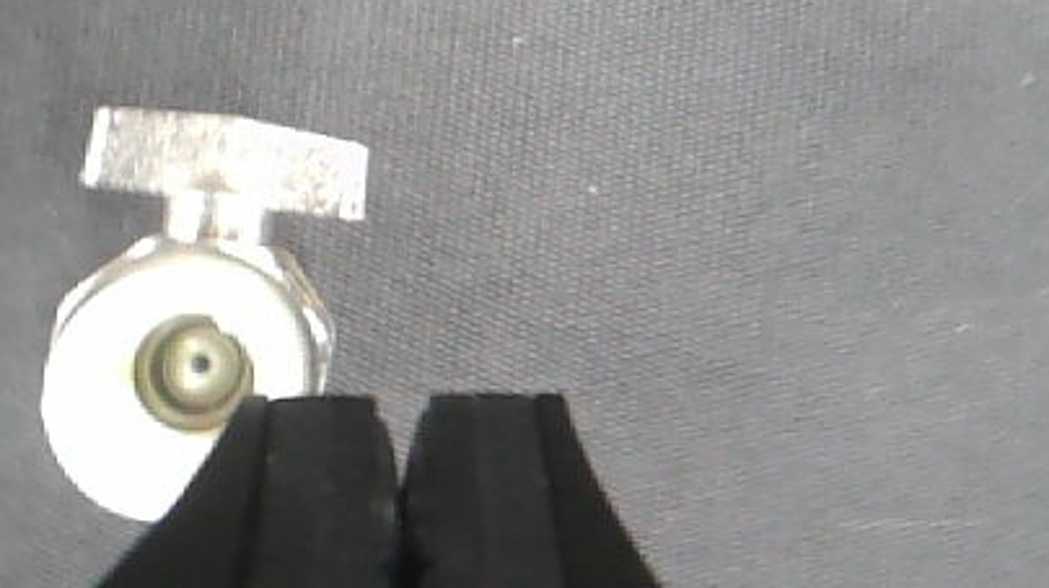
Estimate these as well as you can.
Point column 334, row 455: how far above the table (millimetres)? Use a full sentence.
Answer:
Point column 334, row 455 is 175 millimetres above the table.
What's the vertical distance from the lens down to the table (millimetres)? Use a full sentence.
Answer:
The lens's height over the table is 271 millimetres.
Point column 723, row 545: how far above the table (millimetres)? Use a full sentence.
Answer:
Measured up from the table, point column 723, row 545 is at 0 millimetres.
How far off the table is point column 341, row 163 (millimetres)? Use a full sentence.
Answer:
Relative to the table, the height of point column 341, row 163 is 52 millimetres.
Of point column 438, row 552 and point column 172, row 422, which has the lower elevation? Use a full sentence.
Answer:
Of point column 438, row 552 and point column 172, row 422, point column 172, row 422 is lower.
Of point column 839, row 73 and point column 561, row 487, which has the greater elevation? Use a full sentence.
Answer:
Of point column 839, row 73 and point column 561, row 487, point column 561, row 487 is higher.
